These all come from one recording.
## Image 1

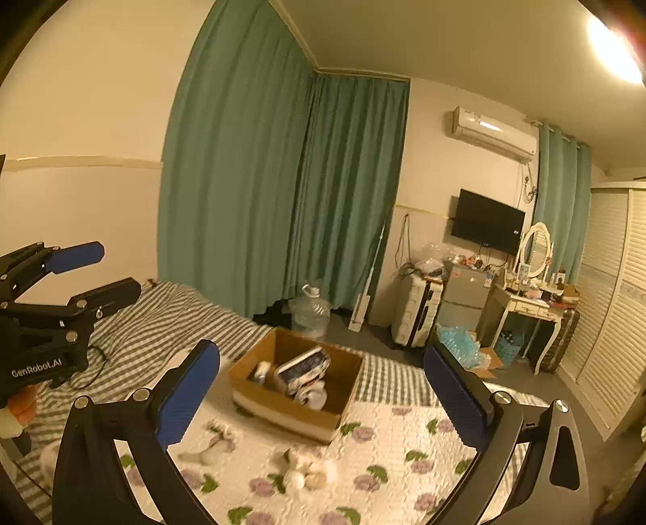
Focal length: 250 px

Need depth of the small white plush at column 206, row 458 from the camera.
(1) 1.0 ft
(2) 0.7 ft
1
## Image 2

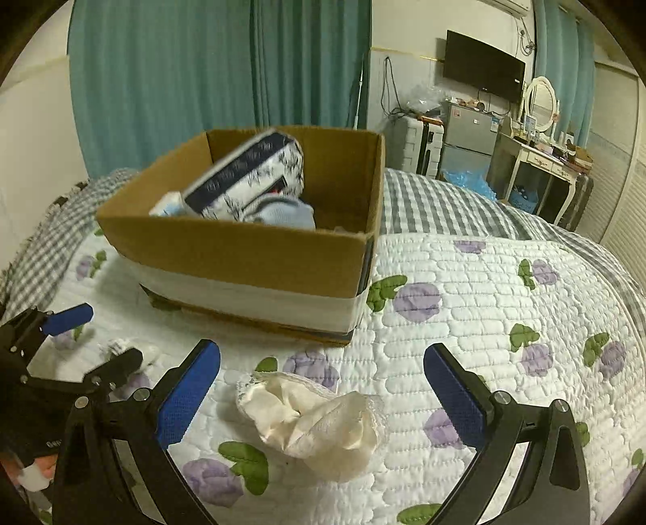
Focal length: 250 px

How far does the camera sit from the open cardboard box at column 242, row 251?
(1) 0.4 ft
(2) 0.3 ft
1
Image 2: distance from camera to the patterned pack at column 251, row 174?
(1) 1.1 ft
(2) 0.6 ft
2
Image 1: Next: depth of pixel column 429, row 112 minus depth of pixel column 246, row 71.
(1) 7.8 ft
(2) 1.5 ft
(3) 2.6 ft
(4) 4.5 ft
3
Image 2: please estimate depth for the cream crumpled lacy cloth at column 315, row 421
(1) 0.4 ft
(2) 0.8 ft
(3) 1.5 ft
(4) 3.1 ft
1
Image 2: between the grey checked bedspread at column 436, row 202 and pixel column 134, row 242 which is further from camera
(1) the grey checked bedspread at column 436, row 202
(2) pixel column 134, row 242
1
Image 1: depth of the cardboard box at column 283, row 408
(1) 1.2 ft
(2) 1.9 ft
1
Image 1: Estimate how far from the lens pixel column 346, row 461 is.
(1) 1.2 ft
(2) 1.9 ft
1
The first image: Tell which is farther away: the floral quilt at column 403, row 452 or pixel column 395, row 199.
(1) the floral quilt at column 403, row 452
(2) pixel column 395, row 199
2
